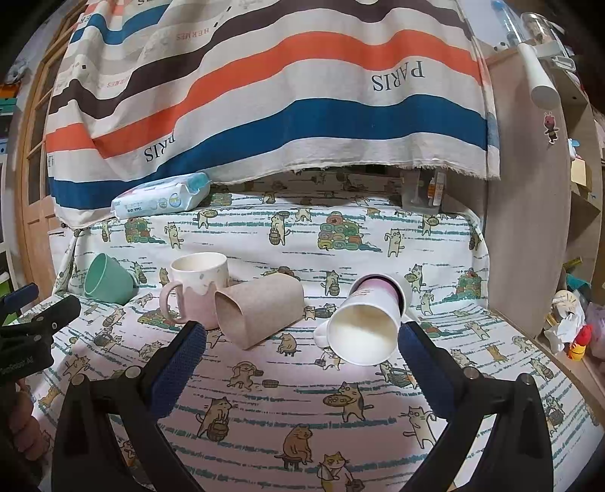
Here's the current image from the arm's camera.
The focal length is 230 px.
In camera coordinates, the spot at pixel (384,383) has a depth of 7.9 inches.
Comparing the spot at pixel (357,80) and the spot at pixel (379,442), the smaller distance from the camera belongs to the spot at pixel (379,442).
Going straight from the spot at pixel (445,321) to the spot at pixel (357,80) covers 16.7 inches.
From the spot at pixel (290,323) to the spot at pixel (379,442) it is 7.8 inches.
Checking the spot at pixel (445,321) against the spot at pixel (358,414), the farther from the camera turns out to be the spot at pixel (445,321).
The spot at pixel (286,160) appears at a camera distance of 13.5 inches.
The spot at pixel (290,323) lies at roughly 12.0 inches from the camera.
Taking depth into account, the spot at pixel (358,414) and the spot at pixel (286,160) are 13.7 inches apart.
